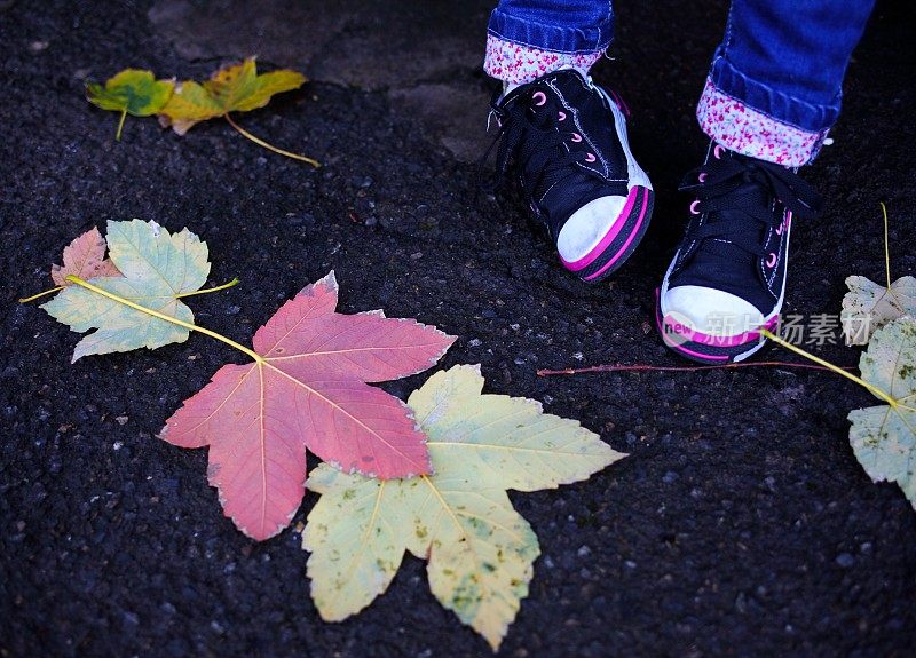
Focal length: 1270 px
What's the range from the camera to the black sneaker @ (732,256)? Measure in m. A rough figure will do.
Close to 0.77 m.
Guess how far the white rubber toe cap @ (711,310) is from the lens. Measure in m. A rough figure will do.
Somewhere near 0.75 m.
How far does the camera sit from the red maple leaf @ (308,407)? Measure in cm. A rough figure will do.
Roughly 71 cm.
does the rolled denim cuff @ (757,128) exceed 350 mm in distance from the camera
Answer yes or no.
Yes.
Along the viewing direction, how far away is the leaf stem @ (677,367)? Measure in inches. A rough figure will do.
Depth: 30 in.
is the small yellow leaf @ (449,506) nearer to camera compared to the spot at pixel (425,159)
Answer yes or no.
Yes.
